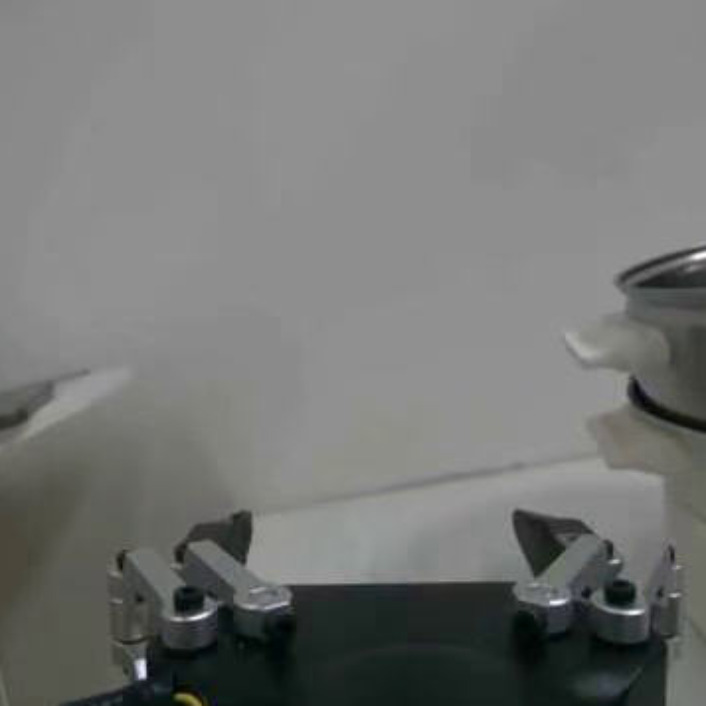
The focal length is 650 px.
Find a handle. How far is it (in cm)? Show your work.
Pixel: (617, 345)
Opposite edges: (566, 343), (667, 343)
Apparent span = 667 - 566 = 101 px
Real span ≈ 5.6 cm
Depth = focal length × real span / apparent span = 650 × 5.6 / 101 = 36.0 cm
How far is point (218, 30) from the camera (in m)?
0.680
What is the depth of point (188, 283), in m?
0.739
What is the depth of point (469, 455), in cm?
73.9
